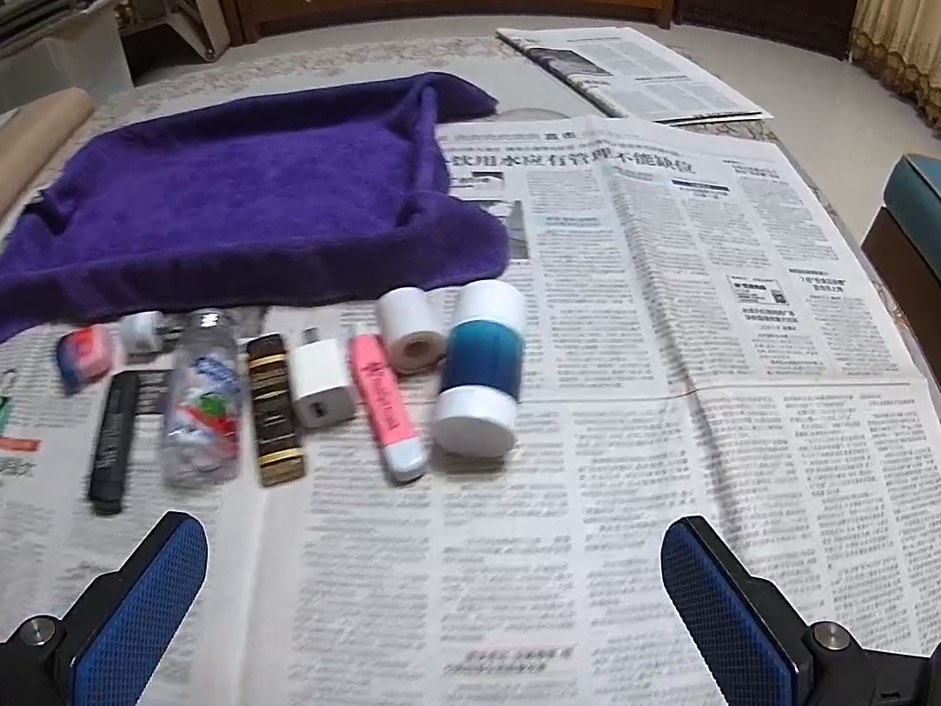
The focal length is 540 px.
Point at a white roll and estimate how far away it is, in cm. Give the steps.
Location: (412, 334)
Opposite edges: (397, 289), (424, 370)
Apparent size = sqrt((424 - 397)^2 + (370 - 289)^2) = 85 px
True size ≈ 4.1 cm
Distance = focal length * true size / apparent size = 540 * 4.1 / 85 = 26.0 cm
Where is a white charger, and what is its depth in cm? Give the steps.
Location: (320, 385)
Opposite edges: (289, 384), (348, 369)
Apparent size = sqrt((348 - 289)^2 + (384 - 369)^2) = 61 px
True size ≈ 2.7 cm
Distance = focal length * true size / apparent size = 540 * 2.7 / 61 = 23.9 cm
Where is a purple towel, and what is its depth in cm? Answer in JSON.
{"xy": [315, 196], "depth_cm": 35.2}
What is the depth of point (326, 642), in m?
0.187
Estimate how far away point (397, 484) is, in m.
0.228
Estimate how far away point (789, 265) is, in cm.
29.6
